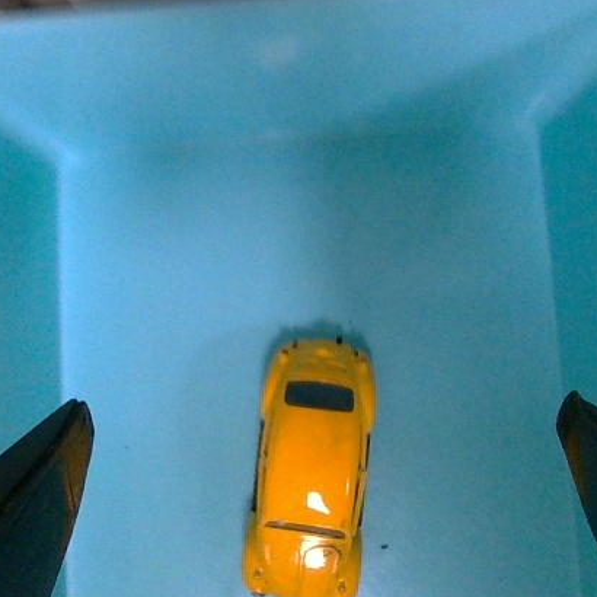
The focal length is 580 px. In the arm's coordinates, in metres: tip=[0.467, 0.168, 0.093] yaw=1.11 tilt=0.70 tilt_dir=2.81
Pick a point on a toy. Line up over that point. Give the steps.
Toy: pixel (302, 558)
Where the gripper would land: (318, 391)
Gap right in the image ≈ -0.006 m
Gap up in the image ≈ -0.061 m
Image right, in the arm's axes = (cos(yaw), sin(yaw)) = (cos(1.11), sin(1.11)) = (0.445, 0.896)
Image up, in the arm's axes = (-sin(yaw), cos(yaw)) = (-0.896, 0.445)
Move = gap right × image right + gap up × image up = -0.006 × (0.445, 0.896) + (-0.061) × (-0.896, 0.445) = (0.052, -0.033) m
New position = tip + move = (0.467, 0.168) + (0.052, -0.033) = (0.519, 0.135) m
Distance to move = √(0.052² + (-0.033)²) = 0.062 m
Already lined up (within 0.02 m)? 0.062 ≥ 0.02, so no
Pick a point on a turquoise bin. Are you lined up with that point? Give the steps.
Turquoise bin: pixel (457, 175)
Where the gripper would land: (318, 391)
Gap right in the image ≈ 0.062 m
Gap up in the image ≈ 0.097 m
Image right, in the arm's axes = (cos(yaw), sin(yaw)) = (cos(1.11), sin(1.11)) = (0.445, 0.896)
Image up, in the arm's axes = (-sin(yaw), cos(yaw)) = (-0.896, 0.445)
Move = gap right × image right + gap up × image up = 0.062 × (0.445, 0.896) + 0.097 × (-0.896, 0.445) = (-0.059, 0.099) m
New position = tip + move = (0.467, 0.168) + (-0.059, 0.099) = (0.408, 0.267) m
Distance to move = √((-0.059)² + 0.099²) = 0.115 m
Lined up (within 0.02 m)? 0.115 ≥ 0.02, so no
